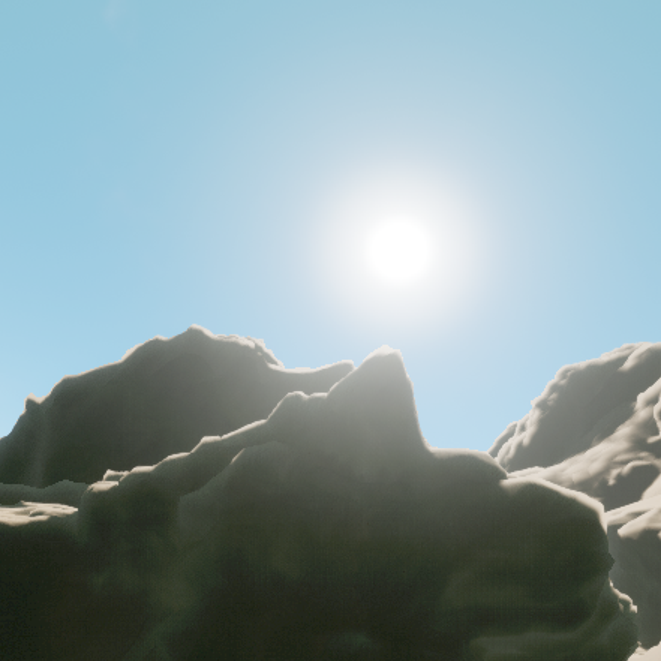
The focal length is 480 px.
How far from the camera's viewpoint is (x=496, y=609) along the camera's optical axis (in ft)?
29.3

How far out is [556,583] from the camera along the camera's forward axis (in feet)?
28.3

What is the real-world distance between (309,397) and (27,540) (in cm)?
926

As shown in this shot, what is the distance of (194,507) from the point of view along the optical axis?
36.0ft

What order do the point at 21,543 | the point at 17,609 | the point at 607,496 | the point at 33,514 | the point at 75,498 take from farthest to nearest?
the point at 607,496, the point at 75,498, the point at 33,514, the point at 21,543, the point at 17,609

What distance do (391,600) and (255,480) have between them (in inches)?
144

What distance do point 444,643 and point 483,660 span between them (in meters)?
1.29

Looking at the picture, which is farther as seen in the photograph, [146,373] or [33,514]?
[146,373]

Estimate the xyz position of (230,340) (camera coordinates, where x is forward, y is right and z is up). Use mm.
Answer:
(49587, -10453, -1435)

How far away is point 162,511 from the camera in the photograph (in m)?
12.8

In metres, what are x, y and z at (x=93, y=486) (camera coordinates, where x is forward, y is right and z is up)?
(13.86, -7.07, -4.73)

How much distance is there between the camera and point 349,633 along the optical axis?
25.9ft

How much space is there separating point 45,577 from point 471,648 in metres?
11.8

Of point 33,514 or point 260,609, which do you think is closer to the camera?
point 260,609

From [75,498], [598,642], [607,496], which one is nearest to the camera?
[598,642]

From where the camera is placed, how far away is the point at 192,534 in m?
11.6

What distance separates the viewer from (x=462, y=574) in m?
8.74

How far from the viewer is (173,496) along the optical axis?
13.5 meters

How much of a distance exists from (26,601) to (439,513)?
11.6 metres

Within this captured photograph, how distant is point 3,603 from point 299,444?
9.10 meters

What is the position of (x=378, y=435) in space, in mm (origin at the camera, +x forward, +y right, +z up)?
(10860, 1090, -2481)

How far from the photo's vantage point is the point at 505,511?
27.6 feet
